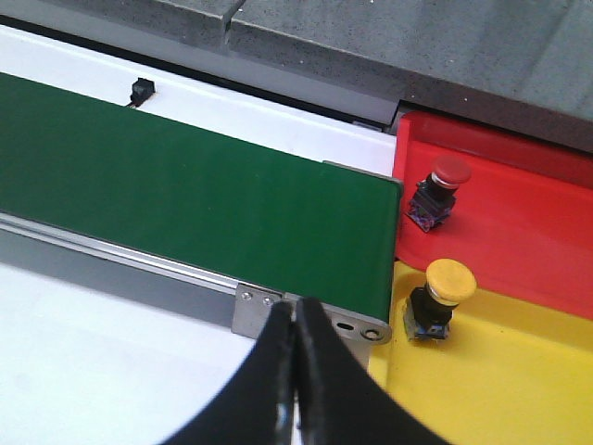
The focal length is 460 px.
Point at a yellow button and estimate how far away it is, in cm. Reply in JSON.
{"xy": [451, 282], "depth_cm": 34.2}
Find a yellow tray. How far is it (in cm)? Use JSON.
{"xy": [507, 380], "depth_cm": 37.7}
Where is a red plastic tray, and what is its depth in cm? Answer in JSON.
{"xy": [520, 224], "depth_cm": 50.6}
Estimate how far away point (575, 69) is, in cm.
58.8
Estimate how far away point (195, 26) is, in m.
0.545
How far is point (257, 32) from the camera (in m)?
0.533
